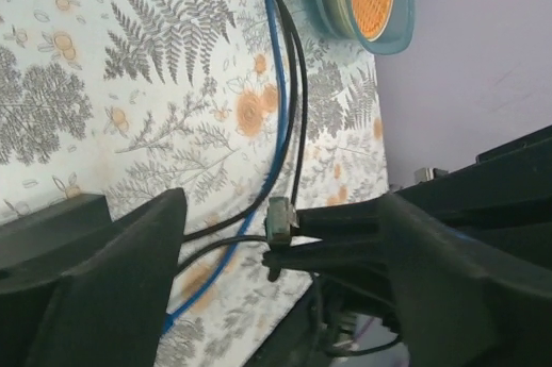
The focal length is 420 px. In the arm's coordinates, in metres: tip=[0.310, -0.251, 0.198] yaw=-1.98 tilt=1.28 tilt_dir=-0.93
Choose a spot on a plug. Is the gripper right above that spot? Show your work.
Plug: pixel (282, 219)
Where the gripper would land: (22, 196)
Error right in the picture ≈ 0.007 m
Error up in the picture ≈ -0.007 m
Picture right, in the arm's axes = (cos(yaw), sin(yaw)) = (cos(-1.98), sin(-1.98)) = (-0.398, -0.917)
Picture up, in the arm's axes = (-sin(yaw), cos(yaw)) = (0.917, -0.398)
Move = error right * picture right + error up * picture up = 0.007 * (-0.398, -0.917) + (-0.007) * (0.917, -0.398) = (-0.009, -0.004) m
Goal = tip + move = (0.310, -0.251) + (-0.009, -0.004) = (0.301, -0.255) m
Distance to move = sqrt((-0.009)^2 + (-0.004)^2) = 0.010 m
Lined up (within 0.02 m)? 0.010 < 0.02, so yes
